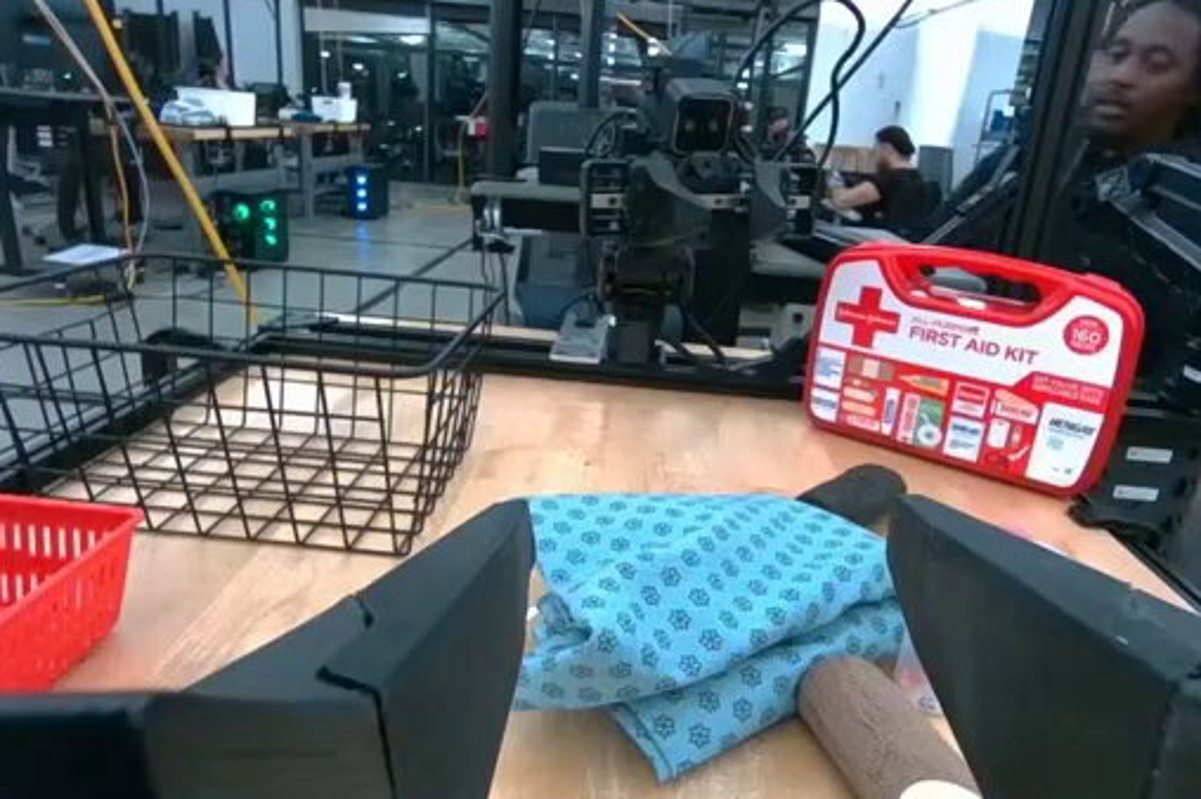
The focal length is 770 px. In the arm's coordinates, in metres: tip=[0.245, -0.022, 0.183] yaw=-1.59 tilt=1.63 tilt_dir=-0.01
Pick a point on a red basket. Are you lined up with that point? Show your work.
Red basket: pixel (3, 566)
Spot straight below the gripper: below the picture
Error right in the picture ~ -0.297 m
Error up in the picture ~ 0.215 m
Picture right, in the arm's axes = (cos(yaw), sin(yaw)) = (cos(-1.59), sin(-1.59)) = (-0.019, -1.000)
Picture up, in the arm's axes = (-sin(yaw), cos(yaw)) = (1.000, -0.019)
Move = error right * picture right + error up * picture up = -0.297 * (-0.019, -1.000) + 0.215 * (1.000, -0.019) = (0.221, 0.293) m
Goal = tip + move = (0.245, -0.022) + (0.221, 0.293) = (0.466, 0.271) m
Length of the move = sqrt(0.221**2 + 0.293**2) = 0.367 m
Lined up (within 0.02 m)? 0.367 >= 0.02, so no
